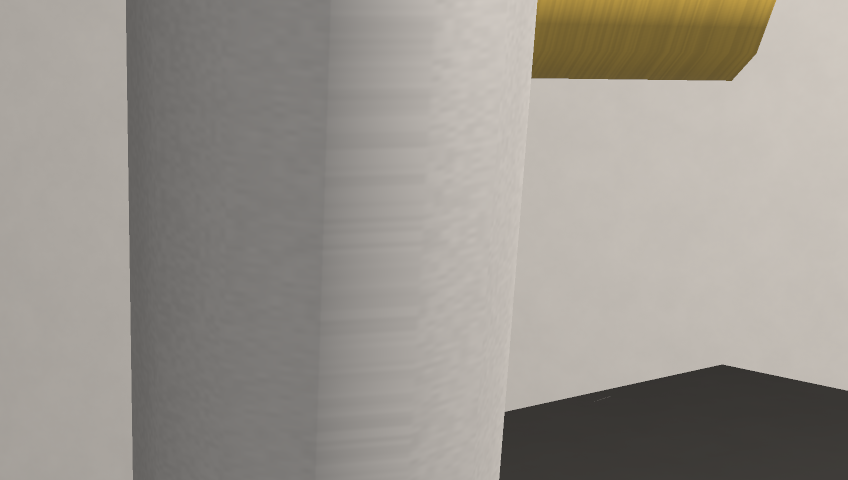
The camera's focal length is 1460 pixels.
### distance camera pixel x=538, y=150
about 2.28 m

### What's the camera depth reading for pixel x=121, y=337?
about 2.47 m

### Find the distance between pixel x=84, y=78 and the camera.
about 2.42 m

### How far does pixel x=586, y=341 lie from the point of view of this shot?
about 2.30 m

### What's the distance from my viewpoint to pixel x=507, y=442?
about 1.09 m

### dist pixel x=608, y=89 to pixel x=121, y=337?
about 0.91 m

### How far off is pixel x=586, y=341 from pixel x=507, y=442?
about 1.23 m

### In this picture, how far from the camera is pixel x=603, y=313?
about 2.29 m

